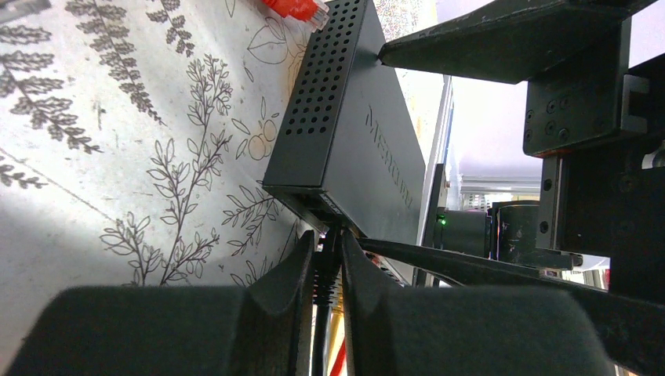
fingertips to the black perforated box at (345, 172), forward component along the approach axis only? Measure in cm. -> 0.9 cm
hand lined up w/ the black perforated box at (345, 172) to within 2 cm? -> no
